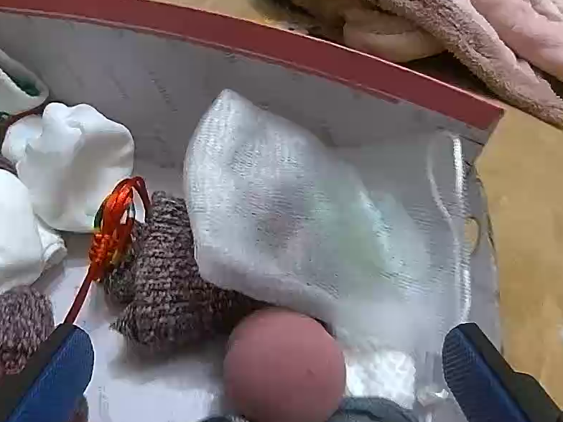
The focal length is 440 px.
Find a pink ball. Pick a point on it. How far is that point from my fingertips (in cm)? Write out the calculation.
Where the fingertips would meet: at (272, 325), depth ≈ 12.9 cm
Pink ball: at (286, 372), depth ≈ 13.0 cm
Forward = object depth - fingertip depth = 13.0 - 12.9 = 0.1 cm
Right of the fingertips ≈ 0.4 cm
Down from the fingertips ≈ 1.5 cm
Total distance = √(forward² + right² + down²) = √(0.1² + 0.4² + 1.5²) = 1.6 cm
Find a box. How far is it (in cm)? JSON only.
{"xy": [241, 26], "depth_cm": 16.3}
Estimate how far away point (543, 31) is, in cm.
42.3
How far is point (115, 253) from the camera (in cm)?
15.6
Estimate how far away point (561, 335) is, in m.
0.20
